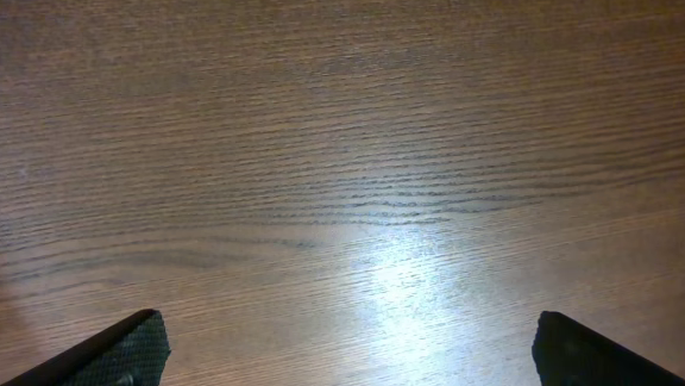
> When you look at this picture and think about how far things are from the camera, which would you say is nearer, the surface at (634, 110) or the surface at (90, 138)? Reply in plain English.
From the camera's viewpoint, the closer of the surface at (634, 110) and the surface at (90, 138) is the surface at (90, 138).
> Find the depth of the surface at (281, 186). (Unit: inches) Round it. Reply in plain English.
By my estimate, the surface at (281, 186) is 7 inches from the camera.
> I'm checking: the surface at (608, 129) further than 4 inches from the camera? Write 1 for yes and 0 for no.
1
